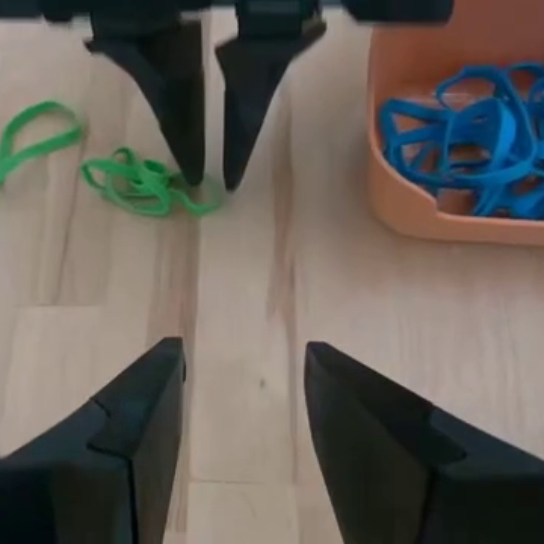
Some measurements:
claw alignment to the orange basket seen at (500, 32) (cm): right 12.5, up 8.1
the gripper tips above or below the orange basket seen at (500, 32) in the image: below
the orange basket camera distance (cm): 22.2
